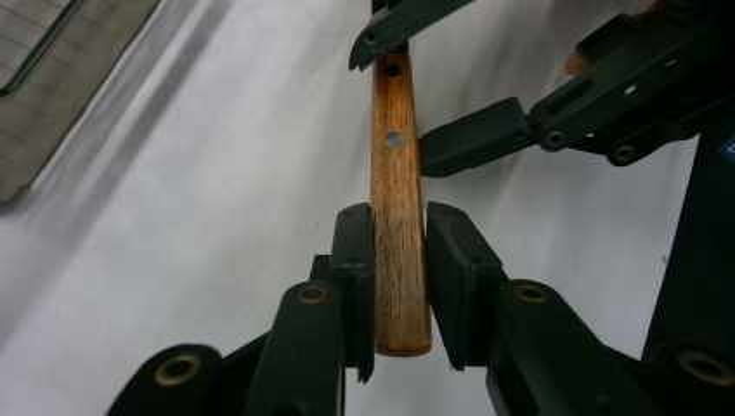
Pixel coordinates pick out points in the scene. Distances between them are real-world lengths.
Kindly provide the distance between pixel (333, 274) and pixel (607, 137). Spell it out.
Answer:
Ten centimetres
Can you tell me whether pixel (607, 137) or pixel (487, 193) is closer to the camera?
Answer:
Pixel (607, 137)
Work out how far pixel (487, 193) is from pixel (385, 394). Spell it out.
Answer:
Nine centimetres
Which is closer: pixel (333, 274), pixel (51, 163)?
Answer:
Pixel (333, 274)
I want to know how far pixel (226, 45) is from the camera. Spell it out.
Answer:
Sixteen centimetres
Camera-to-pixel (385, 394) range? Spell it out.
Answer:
Fourteen centimetres
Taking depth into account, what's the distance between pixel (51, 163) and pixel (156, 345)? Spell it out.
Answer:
Eight centimetres
